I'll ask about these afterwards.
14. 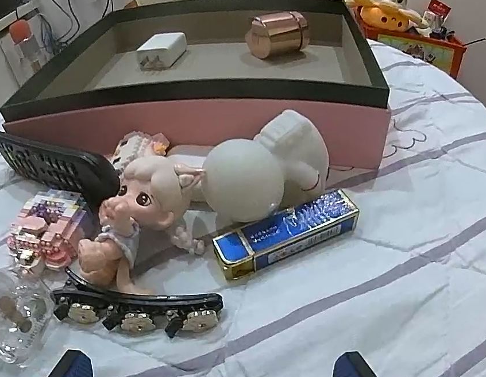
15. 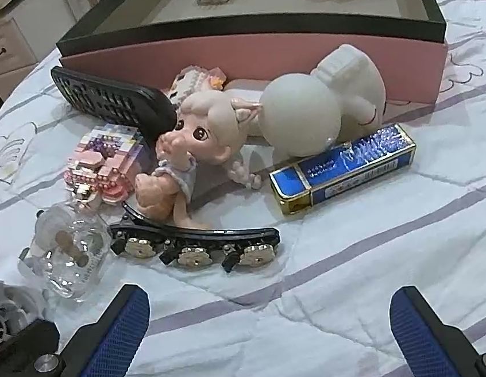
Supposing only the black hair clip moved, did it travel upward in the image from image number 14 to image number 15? yes
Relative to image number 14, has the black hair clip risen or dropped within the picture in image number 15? risen
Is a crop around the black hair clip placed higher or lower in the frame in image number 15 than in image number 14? higher
